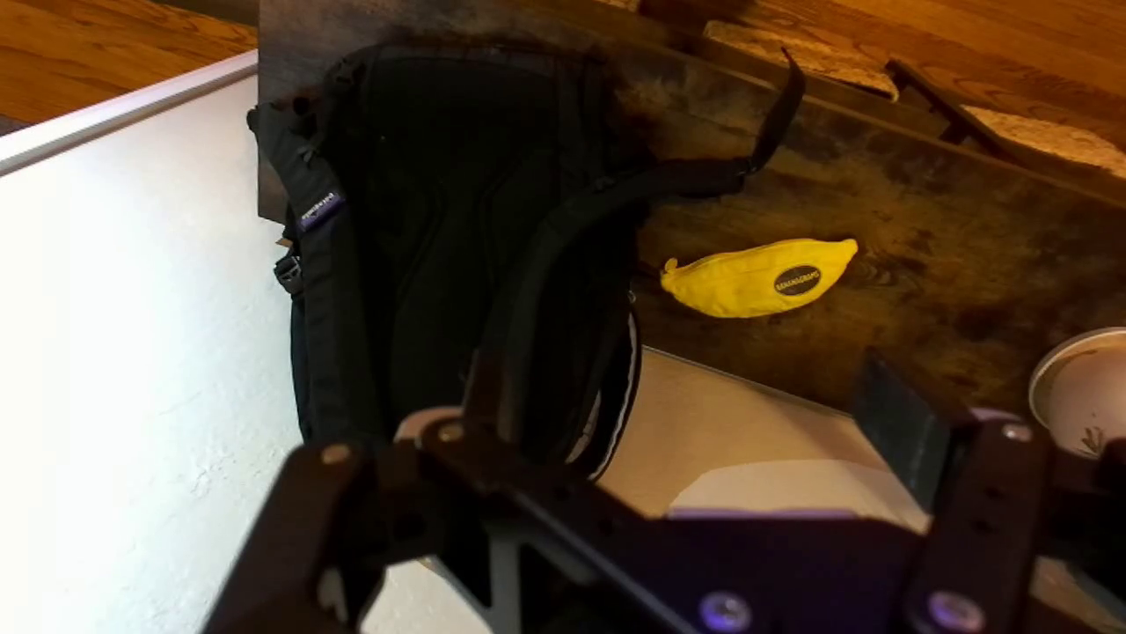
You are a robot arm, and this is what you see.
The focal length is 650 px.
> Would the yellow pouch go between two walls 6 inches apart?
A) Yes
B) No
A
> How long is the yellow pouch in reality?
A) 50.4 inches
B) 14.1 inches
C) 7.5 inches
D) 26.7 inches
C
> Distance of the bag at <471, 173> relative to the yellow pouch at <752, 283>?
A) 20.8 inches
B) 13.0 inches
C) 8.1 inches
B
